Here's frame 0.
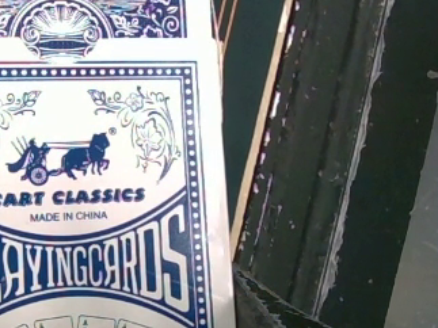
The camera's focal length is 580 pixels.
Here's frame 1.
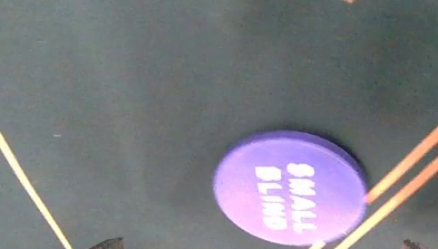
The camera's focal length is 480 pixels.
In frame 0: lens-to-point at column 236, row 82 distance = 40.0 cm
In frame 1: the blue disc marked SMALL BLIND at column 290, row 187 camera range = 14.4 cm
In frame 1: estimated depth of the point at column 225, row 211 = 15.7 cm
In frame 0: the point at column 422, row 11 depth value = 43.1 cm
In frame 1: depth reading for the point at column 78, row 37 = 13.3 cm
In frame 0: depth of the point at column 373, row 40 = 42.3 cm
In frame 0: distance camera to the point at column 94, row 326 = 9.4 cm
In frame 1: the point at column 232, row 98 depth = 13.4 cm
